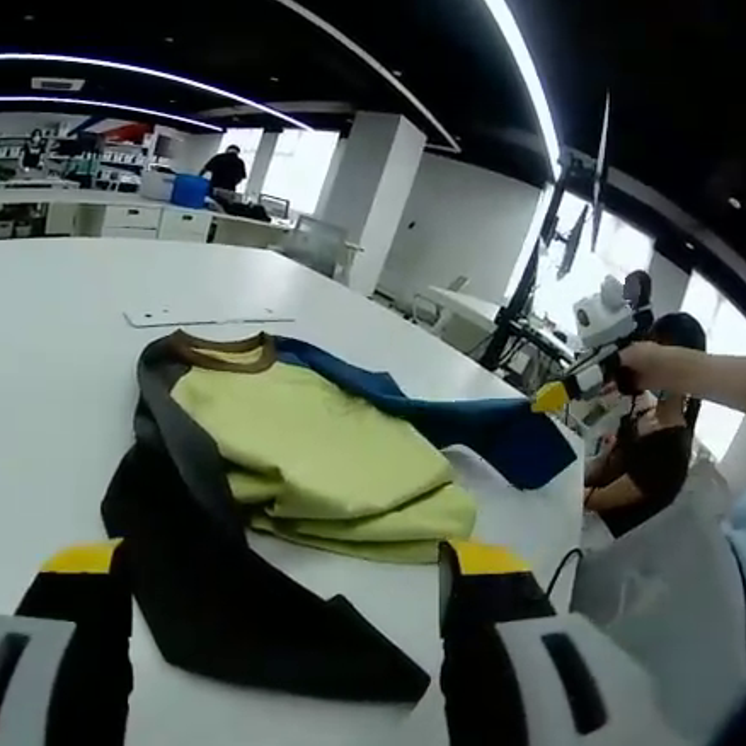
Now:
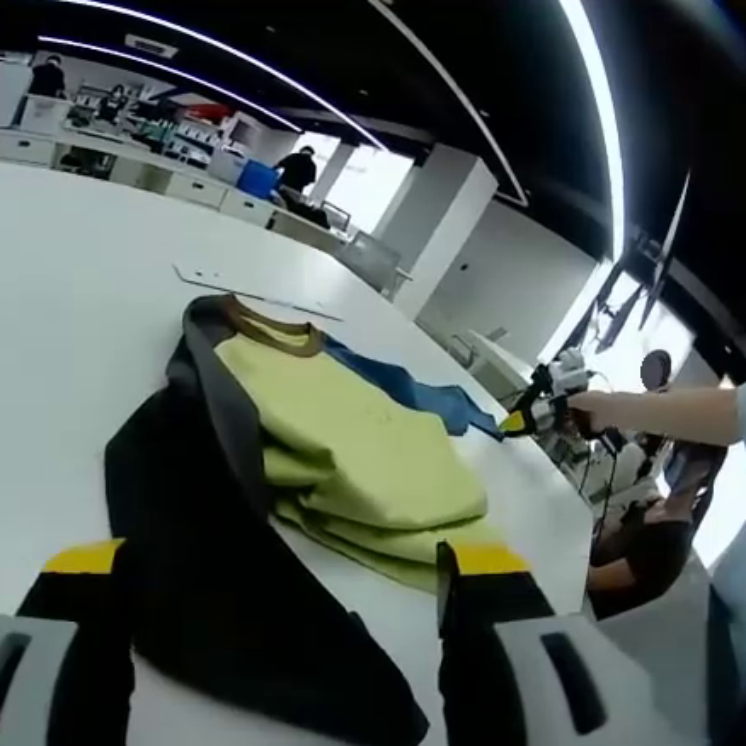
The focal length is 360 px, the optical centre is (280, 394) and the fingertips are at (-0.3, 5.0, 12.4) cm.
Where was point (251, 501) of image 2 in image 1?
[225, 524]
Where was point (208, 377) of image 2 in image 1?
[166, 424]
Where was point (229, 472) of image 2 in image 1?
[200, 505]
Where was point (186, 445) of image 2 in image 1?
[162, 489]
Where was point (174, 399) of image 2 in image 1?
[143, 452]
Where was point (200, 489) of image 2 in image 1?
[181, 523]
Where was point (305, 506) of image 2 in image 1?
[273, 516]
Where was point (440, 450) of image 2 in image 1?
[396, 433]
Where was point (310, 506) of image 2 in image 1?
[277, 515]
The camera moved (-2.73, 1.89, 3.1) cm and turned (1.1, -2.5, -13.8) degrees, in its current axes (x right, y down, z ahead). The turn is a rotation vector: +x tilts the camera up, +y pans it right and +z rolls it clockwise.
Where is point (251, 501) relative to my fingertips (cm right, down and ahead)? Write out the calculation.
In image 1: (225, 524)
Lens distortion: too large to triangulate
Depth ≈ 15.7 cm
Right of the camera = (x − centre x) × depth / focal length = (251 − 280) × 15.7 / 360 = -1.3 cm
Down from the camera = (y − centre y) × depth / focal length = (501 − 394) × 15.7 / 360 = 4.7 cm
From the fingertips = (right, down, depth) − fingertips = (-1.3, 4.7, 15.7) − (-0.3, 5.0, 12.4) = (-1.0, -0.3, 3.3) cm
Would the fingertips close on that exact spot? no
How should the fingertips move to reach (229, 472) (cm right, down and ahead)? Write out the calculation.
In image 1: (200, 505)
Lens distortion: too large to triangulate
Depth ≈ 16.2 cm
Right of the camera = (x − centre x) × depth / focal length = (229 − 280) × 16.2 / 360 = -2.3 cm
Down from the camera = (y − centre y) × depth / focal length = (472 − 394) × 16.2 / 360 = 3.5 cm
From the fingertips = (right, down, depth) − fingertips = (-2.3, 3.5, 16.2) − (-0.3, 5.0, 12.4) = (-2.0, -1.5, 3.8) cm
Would the fingertips close on that exact spot? no
